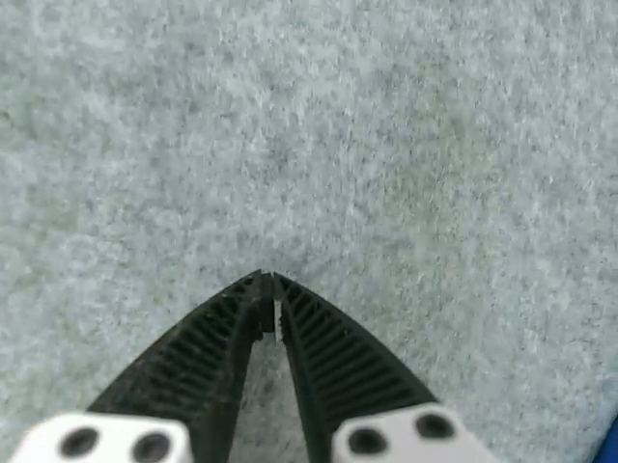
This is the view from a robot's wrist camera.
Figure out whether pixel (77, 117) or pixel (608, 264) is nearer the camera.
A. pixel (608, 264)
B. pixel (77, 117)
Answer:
B. pixel (77, 117)
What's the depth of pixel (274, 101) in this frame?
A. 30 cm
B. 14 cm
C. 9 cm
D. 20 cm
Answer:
B. 14 cm
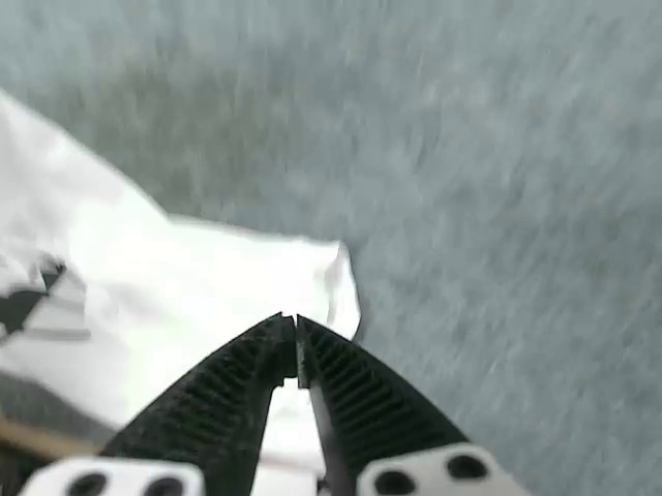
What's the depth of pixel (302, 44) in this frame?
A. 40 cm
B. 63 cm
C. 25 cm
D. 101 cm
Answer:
C. 25 cm
